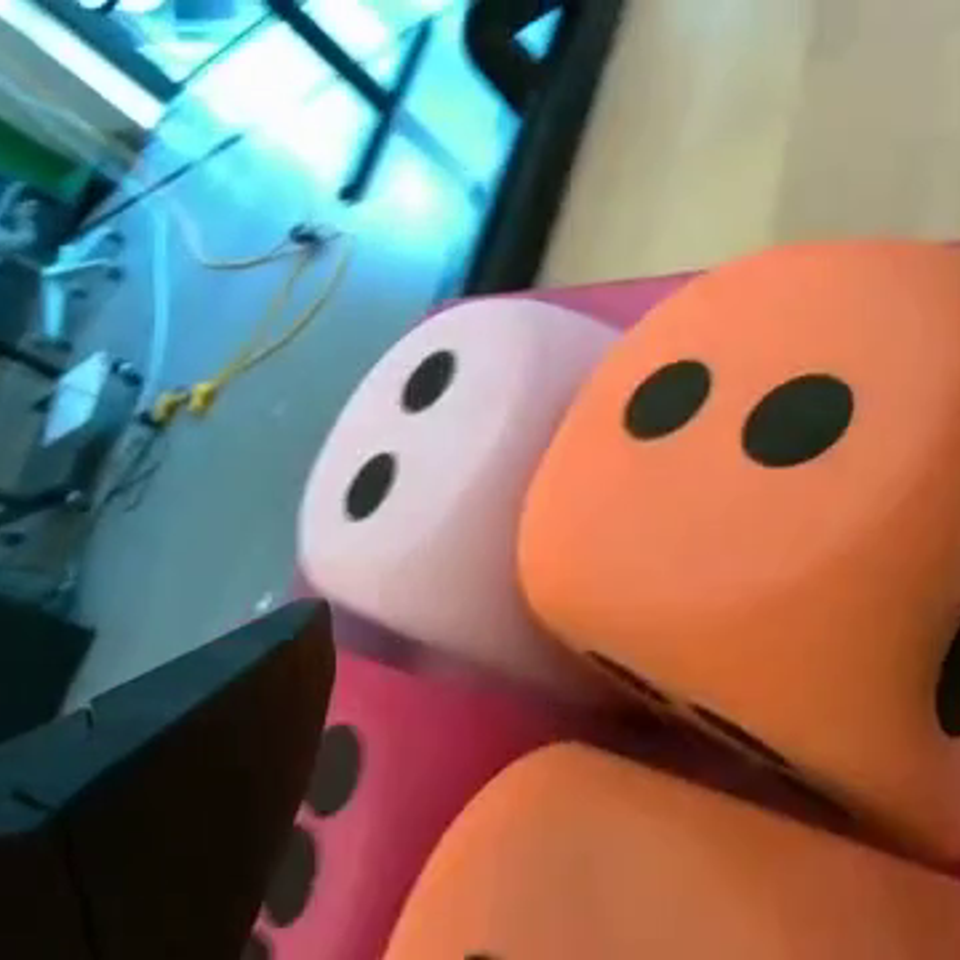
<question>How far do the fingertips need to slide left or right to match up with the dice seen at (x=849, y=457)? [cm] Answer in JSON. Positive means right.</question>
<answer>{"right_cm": 2.6}</answer>
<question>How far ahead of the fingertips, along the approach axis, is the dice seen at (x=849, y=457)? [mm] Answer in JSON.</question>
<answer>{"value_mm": 6}</answer>
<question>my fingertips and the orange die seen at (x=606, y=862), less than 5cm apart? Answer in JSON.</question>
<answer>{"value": true}</answer>
